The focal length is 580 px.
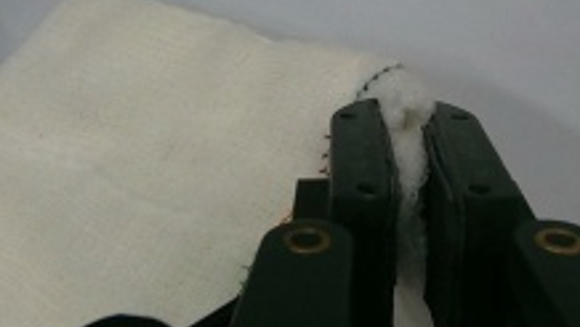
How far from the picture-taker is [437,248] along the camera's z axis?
80 millimetres

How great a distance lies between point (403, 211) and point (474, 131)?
0.055 ft

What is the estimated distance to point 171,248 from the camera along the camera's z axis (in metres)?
0.103

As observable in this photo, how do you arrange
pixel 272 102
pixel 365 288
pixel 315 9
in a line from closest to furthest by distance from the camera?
pixel 365 288, pixel 272 102, pixel 315 9

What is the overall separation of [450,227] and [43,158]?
9.8 centimetres

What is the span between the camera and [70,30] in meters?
0.162

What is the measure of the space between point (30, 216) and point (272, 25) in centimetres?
7.6

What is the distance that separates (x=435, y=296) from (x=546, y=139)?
0.057 meters

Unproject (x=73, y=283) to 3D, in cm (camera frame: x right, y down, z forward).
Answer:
(-3.8, 2.1, 11.0)

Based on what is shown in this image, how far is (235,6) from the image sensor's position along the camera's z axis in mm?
166

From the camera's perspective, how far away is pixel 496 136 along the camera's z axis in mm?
124

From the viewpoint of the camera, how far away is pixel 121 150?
0.409 feet

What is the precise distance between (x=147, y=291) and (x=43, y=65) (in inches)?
3.26

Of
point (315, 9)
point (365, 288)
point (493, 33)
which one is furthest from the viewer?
point (315, 9)

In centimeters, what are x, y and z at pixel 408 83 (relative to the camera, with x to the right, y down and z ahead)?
(2.1, -1.4, 9.8)

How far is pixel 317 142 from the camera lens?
3.90 inches

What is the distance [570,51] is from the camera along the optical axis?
12.5cm

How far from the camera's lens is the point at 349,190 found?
0.075 m

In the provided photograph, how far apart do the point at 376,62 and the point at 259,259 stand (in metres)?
0.051

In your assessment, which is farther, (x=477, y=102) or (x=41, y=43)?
(x=41, y=43)

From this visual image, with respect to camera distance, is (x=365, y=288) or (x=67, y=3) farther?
(x=67, y=3)

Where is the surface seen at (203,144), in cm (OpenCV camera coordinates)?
(-1.6, -0.4, 11.4)
